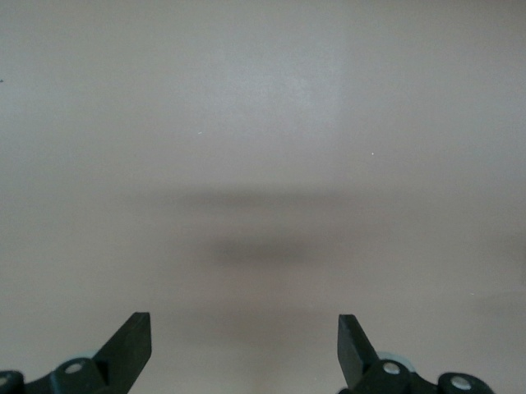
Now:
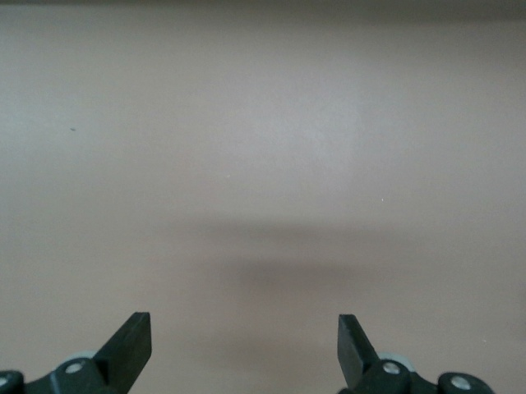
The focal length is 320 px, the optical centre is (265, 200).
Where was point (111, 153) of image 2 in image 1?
[55, 112]
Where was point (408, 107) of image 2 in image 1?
[401, 47]
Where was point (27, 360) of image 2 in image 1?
out of view
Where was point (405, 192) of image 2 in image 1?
[397, 144]
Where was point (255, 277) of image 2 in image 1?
[237, 246]
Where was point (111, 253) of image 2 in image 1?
[69, 230]
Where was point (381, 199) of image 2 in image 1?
[372, 153]
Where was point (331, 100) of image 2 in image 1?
[315, 40]
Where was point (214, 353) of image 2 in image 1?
[197, 329]
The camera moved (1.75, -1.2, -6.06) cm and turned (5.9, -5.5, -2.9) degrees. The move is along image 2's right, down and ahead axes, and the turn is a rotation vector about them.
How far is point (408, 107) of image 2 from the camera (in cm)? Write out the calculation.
In image 1: (401, 47)
Lens distortion: small
Corrected for the turn = (401, 47) rotated by (-5.9, 5.5, 2.9) degrees = (439, 87)
Parallax in x = 439 - 408 = 31 px
Pixels from centre = 439 - 265 = 174 px
Depth = (focal length * move right - pixels from centre * move ahead) / parallax = (320 * 1.75 - 174 * (-6.06)) / 31 = (560 - (-1054.44)) / 31 = 1614.44 / 31 = 52.1 cm
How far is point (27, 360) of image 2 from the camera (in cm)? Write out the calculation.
In image 1: out of view, so can't triangulate
Depth ≈ 66.5 cm
